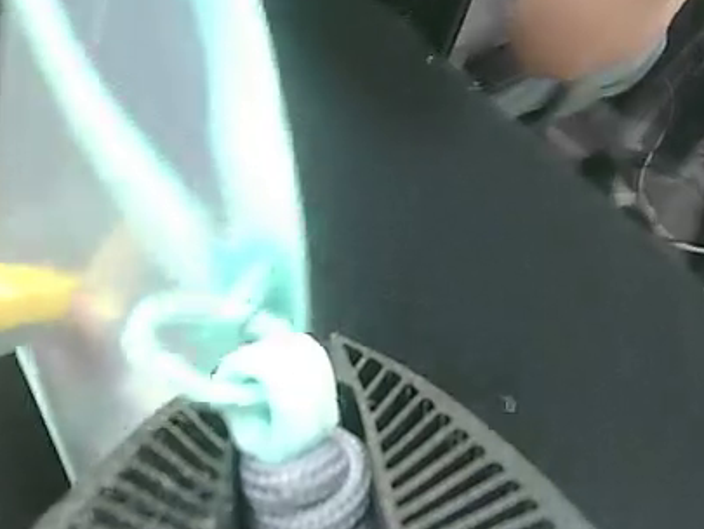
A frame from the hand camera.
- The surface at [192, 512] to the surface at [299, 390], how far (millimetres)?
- 20mm
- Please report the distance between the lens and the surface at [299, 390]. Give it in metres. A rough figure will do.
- 0.11m
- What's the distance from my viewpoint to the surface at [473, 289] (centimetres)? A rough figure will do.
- 42cm
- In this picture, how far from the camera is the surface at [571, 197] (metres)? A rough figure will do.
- 0.49m
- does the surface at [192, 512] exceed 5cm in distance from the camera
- yep
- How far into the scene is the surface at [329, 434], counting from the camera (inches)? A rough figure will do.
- 4in
